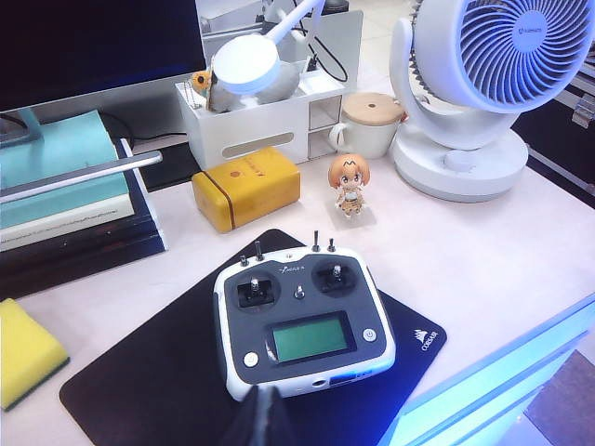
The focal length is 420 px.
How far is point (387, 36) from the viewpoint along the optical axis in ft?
10.898

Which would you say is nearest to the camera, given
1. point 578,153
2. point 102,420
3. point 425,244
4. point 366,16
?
point 102,420

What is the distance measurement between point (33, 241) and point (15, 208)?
4.3 cm

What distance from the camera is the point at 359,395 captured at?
41.9 centimetres

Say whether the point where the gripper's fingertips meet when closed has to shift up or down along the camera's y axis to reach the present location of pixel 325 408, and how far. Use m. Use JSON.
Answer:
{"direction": "down", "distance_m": 0.140}

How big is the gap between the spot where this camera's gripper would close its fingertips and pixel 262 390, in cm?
30.8

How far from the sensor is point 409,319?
1.601ft

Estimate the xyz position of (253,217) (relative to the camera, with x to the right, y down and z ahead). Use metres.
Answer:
(-0.075, -0.009, 0.605)

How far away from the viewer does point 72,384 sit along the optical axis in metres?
0.426

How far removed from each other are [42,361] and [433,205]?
53.2 cm

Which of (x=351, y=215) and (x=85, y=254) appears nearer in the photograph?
(x=85, y=254)

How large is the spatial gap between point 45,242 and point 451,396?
51.7cm

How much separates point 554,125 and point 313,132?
61.78 inches

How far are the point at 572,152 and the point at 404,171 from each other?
1.468m

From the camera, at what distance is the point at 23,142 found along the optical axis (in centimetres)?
57.1

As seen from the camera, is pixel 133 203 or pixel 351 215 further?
pixel 351 215

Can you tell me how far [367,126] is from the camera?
679mm

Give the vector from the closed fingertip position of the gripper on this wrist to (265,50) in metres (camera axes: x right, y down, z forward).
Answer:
(-0.028, -0.201, 0.303)

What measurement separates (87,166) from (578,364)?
140.5 cm

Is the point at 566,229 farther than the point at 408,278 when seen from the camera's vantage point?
Yes

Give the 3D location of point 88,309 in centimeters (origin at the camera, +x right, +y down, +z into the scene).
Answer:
(-25.3, 10.0, 49.6)

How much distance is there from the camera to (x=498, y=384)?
22.33 inches

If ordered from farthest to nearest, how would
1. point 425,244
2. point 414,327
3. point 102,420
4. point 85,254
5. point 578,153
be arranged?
point 578,153 → point 425,244 → point 85,254 → point 414,327 → point 102,420

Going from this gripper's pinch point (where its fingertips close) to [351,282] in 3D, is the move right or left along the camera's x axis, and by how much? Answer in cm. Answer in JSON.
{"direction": "right", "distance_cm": 6.0}

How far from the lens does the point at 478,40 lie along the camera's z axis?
50.5 cm

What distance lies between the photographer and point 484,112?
66.7 centimetres

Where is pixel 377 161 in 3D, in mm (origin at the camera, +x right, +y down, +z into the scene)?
(125, -109, 728)
